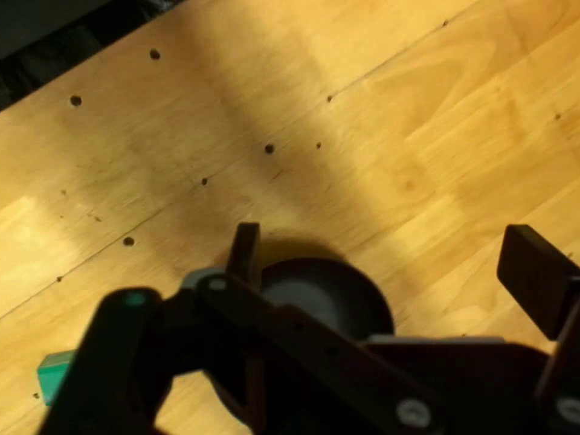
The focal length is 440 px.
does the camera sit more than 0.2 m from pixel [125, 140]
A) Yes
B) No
A) Yes
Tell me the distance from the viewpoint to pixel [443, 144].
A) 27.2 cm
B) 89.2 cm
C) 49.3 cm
C) 49.3 cm
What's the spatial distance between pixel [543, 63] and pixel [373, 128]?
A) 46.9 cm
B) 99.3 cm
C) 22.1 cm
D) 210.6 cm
C) 22.1 cm
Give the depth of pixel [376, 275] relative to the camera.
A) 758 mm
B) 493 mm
B) 493 mm
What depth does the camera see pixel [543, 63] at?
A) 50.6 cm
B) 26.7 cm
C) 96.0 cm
A) 50.6 cm
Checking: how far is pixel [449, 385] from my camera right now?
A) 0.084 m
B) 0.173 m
A) 0.084 m
